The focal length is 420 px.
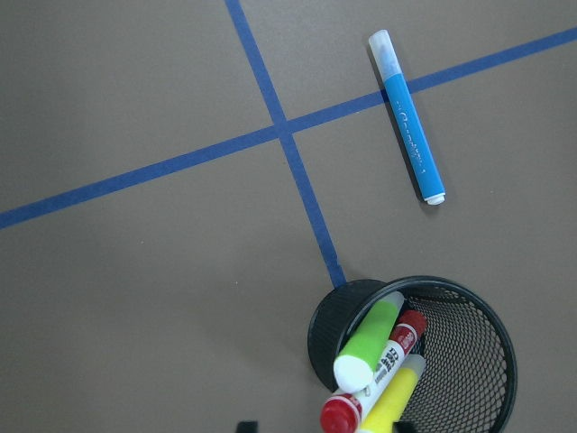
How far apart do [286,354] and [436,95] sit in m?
0.221

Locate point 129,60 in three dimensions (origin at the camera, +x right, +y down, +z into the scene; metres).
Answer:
(-0.113, -0.109, 0.296)

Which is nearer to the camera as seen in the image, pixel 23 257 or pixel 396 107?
pixel 23 257

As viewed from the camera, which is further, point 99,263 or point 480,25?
point 480,25

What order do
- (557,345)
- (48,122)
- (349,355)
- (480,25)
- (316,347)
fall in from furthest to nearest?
(480,25) → (557,345) → (48,122) → (316,347) → (349,355)

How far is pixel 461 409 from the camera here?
0.245 m

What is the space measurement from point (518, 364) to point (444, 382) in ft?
0.260

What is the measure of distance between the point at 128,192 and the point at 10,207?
76 mm

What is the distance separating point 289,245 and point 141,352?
120 mm

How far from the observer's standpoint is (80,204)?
0.918 ft

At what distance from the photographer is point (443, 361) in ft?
0.870

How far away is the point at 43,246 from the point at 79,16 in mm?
164

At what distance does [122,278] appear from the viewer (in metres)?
0.277

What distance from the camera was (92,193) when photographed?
0.281 m

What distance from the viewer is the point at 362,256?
296 mm

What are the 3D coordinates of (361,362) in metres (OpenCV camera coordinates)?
(0.032, 0.065, 0.183)

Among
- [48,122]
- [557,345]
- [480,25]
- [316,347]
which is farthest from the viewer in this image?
[480,25]

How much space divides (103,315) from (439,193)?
0.801 ft

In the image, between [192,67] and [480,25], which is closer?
[192,67]

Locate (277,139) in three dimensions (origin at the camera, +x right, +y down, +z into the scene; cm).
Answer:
(-0.8, -5.4, 29.9)

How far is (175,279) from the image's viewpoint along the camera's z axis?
28.0 cm

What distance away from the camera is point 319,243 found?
0.964ft

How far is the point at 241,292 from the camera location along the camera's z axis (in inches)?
11.17
